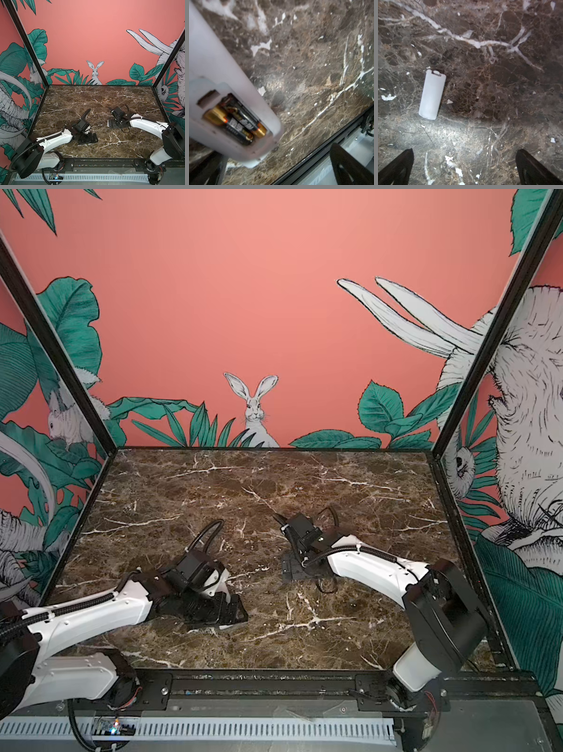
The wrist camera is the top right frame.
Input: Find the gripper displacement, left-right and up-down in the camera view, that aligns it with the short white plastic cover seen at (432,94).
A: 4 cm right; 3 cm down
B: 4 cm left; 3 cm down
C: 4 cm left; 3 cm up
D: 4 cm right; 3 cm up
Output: C
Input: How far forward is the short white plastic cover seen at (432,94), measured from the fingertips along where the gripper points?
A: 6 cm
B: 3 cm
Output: A
